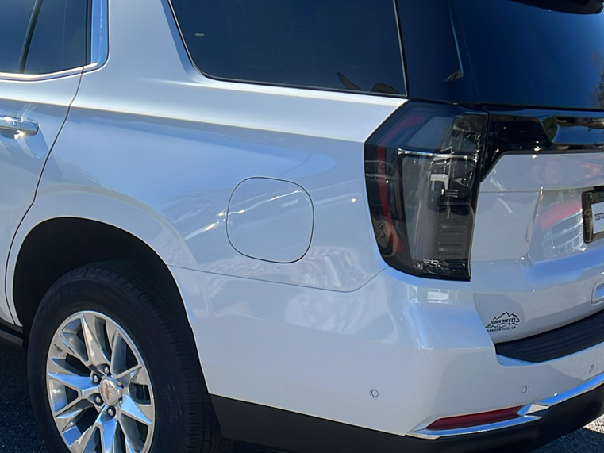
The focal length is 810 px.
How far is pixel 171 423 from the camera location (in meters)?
2.49

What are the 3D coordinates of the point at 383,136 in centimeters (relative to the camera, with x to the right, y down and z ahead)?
(21, -23, 212)

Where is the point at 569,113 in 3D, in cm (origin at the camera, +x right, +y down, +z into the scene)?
(77, -33, 244)

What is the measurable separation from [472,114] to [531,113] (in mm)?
243

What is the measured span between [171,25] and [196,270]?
2.72 feet

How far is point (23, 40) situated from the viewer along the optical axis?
3.04 m

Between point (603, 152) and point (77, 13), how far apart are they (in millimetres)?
1841

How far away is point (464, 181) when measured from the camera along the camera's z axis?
2.14m

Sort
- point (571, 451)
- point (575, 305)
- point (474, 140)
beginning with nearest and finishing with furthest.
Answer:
1. point (474, 140)
2. point (575, 305)
3. point (571, 451)

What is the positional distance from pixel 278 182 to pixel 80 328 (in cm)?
102

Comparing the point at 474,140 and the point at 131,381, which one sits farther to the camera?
the point at 131,381

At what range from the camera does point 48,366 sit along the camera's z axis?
113 inches

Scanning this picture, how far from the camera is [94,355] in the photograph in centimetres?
274

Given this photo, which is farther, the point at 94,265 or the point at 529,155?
the point at 94,265

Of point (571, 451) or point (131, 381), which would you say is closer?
point (131, 381)

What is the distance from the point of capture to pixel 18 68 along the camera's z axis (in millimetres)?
2996

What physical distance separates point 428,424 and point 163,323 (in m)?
0.84

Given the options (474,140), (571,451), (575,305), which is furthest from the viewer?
(571,451)

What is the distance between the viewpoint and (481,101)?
7.15ft

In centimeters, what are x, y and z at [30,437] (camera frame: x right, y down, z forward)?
(-113, 88, 328)

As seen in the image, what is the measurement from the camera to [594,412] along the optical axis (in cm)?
266

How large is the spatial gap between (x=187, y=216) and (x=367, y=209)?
0.56m

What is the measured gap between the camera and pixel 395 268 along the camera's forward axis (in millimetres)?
2122
